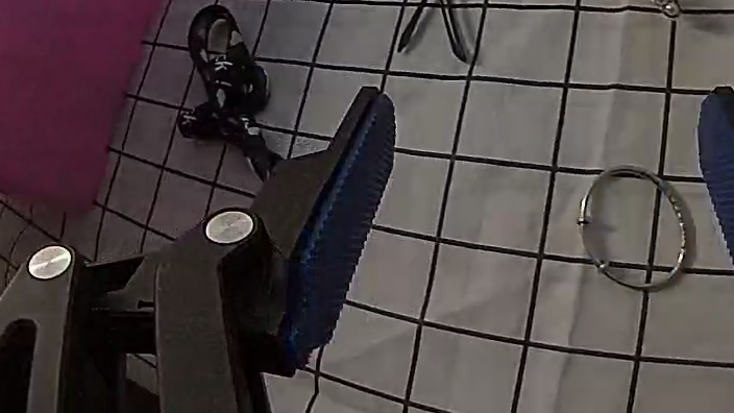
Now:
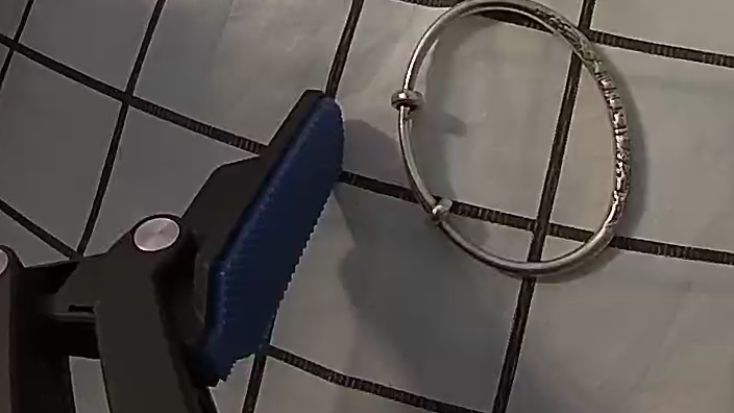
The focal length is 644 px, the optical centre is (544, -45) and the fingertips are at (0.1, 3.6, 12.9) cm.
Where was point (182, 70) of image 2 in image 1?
[466, 223]
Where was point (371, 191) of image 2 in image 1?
[570, 262]
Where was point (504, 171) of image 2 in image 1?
[631, 246]
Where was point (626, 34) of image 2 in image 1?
[682, 174]
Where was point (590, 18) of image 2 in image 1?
[663, 169]
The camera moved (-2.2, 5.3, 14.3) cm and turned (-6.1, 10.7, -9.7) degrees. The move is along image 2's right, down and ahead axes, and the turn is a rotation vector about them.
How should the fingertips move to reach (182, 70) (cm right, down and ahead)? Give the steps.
Same point in image 1: (466, 223)
Lens distortion: too large to triangulate
Estimated depth ~ 12.4 cm
Right of the camera ~ -8.0 cm
Down from the camera ~ 2.5 cm
From the fingertips = (right, down, depth) - fingertips = (-8.0, 2.5, 12.4) - (0.1, 3.6, 12.9) = (-8.1, -1.1, -0.5) cm
Would closing now pinch that exact spot? no
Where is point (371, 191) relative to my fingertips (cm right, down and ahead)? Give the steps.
Same point in image 1: (570, 262)
Lens distortion: too large to triangulate
Estimated depth ~ 11.4 cm
Right of the camera ~ -3.3 cm
Down from the camera ~ 4.5 cm
From the fingertips = (right, down, depth) - fingertips = (-3.3, 4.5, 11.4) - (0.1, 3.6, 12.9) = (-3.4, 0.9, -1.5) cm
Would closing now pinch that exact spot? maybe
